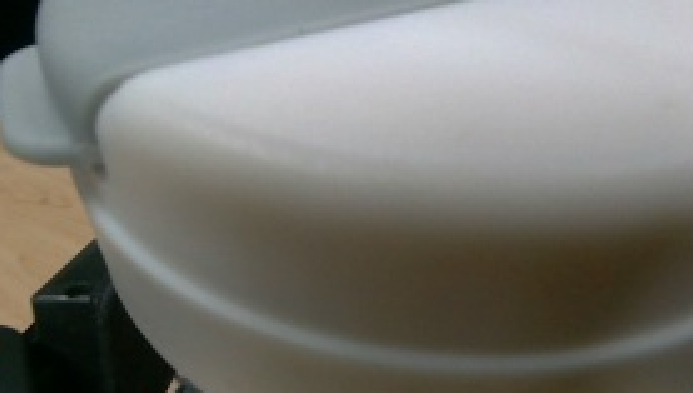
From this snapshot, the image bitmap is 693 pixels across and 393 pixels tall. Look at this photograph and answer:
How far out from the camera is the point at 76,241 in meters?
0.357

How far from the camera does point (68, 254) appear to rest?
34.8 cm

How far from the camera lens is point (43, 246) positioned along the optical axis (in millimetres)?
353

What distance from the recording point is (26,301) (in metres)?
0.316

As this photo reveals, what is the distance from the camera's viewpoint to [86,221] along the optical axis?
0.373m

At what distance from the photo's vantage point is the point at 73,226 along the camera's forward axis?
1.209 feet

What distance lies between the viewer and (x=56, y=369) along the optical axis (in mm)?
69

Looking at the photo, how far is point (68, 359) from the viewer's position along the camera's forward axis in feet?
0.226

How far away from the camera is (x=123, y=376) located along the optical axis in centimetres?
7.2
